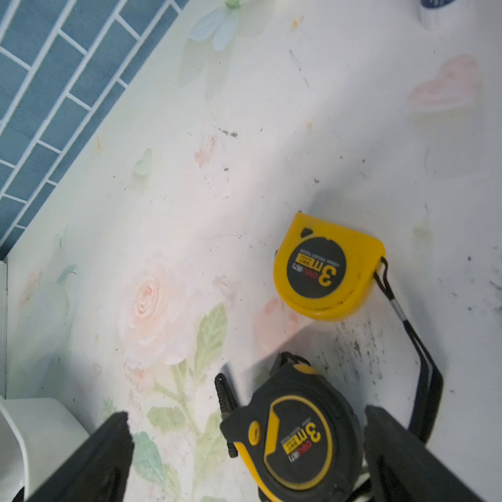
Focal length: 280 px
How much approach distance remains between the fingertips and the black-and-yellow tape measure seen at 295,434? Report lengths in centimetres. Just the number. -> 3.0
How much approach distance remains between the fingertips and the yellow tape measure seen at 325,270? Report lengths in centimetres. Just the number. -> 8.0
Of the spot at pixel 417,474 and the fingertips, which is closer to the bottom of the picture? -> the spot at pixel 417,474
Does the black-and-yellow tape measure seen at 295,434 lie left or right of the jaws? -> right
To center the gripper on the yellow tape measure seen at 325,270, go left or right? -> right
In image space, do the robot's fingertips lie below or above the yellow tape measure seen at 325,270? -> below
